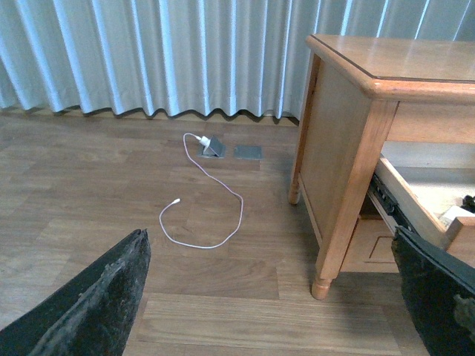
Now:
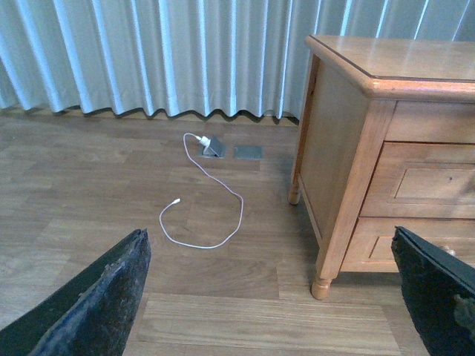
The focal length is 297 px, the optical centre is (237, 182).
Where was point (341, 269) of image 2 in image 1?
[341, 269]
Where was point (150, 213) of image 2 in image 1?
[150, 213]
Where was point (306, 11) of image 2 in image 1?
[306, 11]
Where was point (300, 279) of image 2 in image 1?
[300, 279]
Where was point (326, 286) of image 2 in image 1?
[326, 286]
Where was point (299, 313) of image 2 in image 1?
[299, 313]
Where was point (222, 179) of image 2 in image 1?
[222, 179]
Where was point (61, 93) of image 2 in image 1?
[61, 93]
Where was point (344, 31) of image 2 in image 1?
[345, 31]
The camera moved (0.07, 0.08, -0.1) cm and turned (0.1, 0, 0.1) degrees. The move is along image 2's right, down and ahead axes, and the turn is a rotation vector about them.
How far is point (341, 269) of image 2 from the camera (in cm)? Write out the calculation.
Same point in image 1: (341, 269)
Lens distortion: small
Corrected for the turn = (341, 269) rotated by (-0.1, 0, -0.1) degrees = (341, 269)
Disparity in x = 341 - 341 = 0 px, too small to triangulate
Depth ≈ 61.9 cm
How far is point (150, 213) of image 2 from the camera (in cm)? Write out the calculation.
Same point in image 1: (150, 213)
Lens distortion: small
Corrected for the turn = (150, 213) rotated by (-0.1, 0, -0.1) degrees = (150, 214)
Disparity in y = 214 - 213 = 1 px, too small to triangulate
Depth ≈ 95.3 cm
